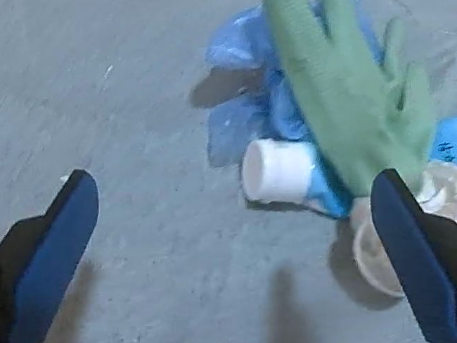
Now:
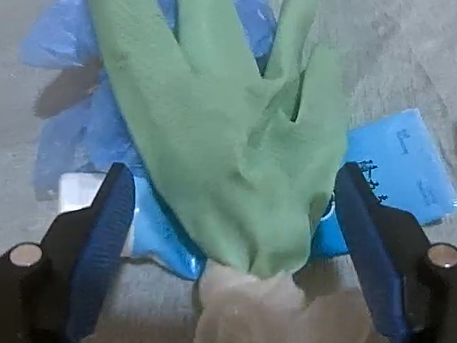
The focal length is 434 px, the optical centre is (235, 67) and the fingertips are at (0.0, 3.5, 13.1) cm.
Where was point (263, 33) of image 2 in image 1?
[375, 53]
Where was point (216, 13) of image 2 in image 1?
[352, 35]
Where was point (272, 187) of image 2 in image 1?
[396, 146]
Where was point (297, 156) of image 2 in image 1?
[405, 131]
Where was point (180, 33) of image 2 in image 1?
[334, 47]
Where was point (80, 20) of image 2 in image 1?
[252, 35]
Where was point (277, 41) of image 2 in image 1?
[386, 58]
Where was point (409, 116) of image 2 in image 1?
out of view
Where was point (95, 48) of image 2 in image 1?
[270, 55]
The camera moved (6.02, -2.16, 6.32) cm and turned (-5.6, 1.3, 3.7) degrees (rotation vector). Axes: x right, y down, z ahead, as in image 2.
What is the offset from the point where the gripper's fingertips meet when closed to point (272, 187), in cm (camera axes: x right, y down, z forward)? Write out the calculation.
Same point in image 1: (396, 146)
Lens distortion: too large to triangulate
Depth by eye ≈ 11.9 cm
Right of the camera = (x - centre x) * depth / focal length = (272 - 235) * 11.9 / 434 = 1.0 cm
Down from the camera = (y - centre y) * depth / focal length = (187 - 67) * 11.9 / 434 = 3.3 cm
From the fingertips = (right, down, depth) - fingertips = (1.0, 3.3, 11.9) - (0.0, 3.5, 13.1) = (1.0, -0.2, -1.2) cm
Would the fingertips close on that exact spot? yes
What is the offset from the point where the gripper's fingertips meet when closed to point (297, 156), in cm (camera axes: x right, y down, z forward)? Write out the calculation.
Same point in image 1: (405, 131)
Lens distortion: too large to triangulate
Depth by eye ≈ 13.8 cm
Right of the camera = (x - centre x) * depth / focal length = (297 - 235) * 13.8 / 434 = 2.0 cm
Down from the camera = (y - centre y) * depth / focal length = (156 - 67) * 13.8 / 434 = 2.8 cm
From the fingertips = (right, down, depth) - fingertips = (2.0, 2.8, 13.8) - (0.0, 3.5, 13.1) = (2.0, -0.7, 0.7) cm
Would the fingertips close on that exact spot? maybe
